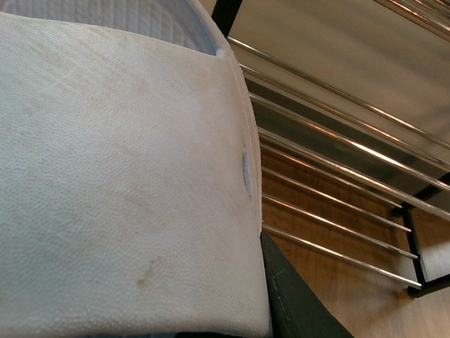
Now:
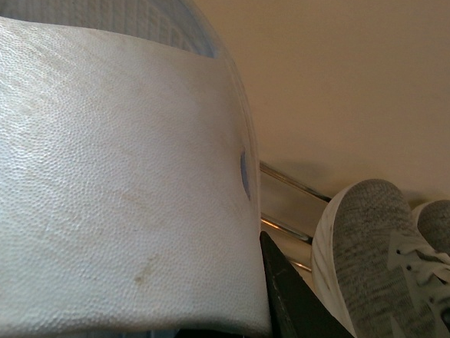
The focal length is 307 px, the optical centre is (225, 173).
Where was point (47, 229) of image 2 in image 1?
moved
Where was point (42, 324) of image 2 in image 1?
moved
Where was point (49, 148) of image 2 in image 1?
moved
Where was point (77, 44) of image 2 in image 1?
moved
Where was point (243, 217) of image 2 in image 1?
moved
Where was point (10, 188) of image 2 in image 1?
moved
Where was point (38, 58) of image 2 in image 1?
moved
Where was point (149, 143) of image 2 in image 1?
moved
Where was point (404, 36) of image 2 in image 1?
out of view
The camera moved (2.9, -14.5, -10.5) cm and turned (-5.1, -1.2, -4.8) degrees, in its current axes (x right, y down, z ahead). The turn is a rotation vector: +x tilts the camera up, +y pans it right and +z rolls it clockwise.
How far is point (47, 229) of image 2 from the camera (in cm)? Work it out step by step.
In image 1: it moved, so can't triangulate
Depth ≈ 5.3 cm
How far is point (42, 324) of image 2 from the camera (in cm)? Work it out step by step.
In image 1: it moved, so can't triangulate
Depth ≈ 4.9 cm
